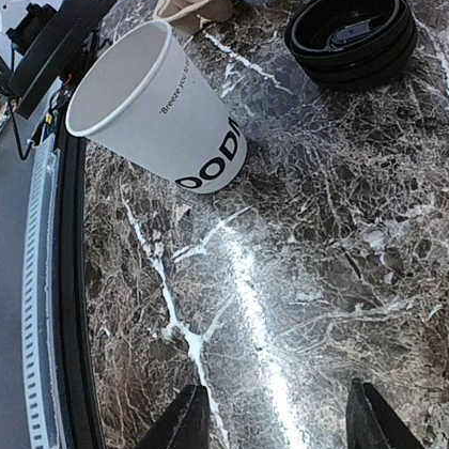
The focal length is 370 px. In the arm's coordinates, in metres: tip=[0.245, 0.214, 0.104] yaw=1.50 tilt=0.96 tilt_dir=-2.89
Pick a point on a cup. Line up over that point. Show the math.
Cup: pixel (174, 119)
Going straight down, the gripper lands at: (355, 389)
Offset right in the image ≈ -0.073 m
Offset up in the image ≈ 0.141 m
Image right, in the arm's axes = (cos(yaw), sin(yaw)) = (cos(1.50), sin(1.50)) = (0.071, 0.997)
Image up, in the arm's axes = (-sin(yaw), cos(yaw)) = (-0.997, 0.071)
Move = offset right × image right + offset up × image up = -0.073 × (0.071, 0.997) + 0.141 × (-0.997, 0.071) = (-0.146, -0.063) m
Target = tip + move = (0.245, 0.214) + (-0.146, -0.063) = (0.099, 0.151) m
Length of the move = √((-0.146)² + (-0.063)²) = 0.159 m
Already lined up (within 0.02 m)? 0.159 ≥ 0.02, so no
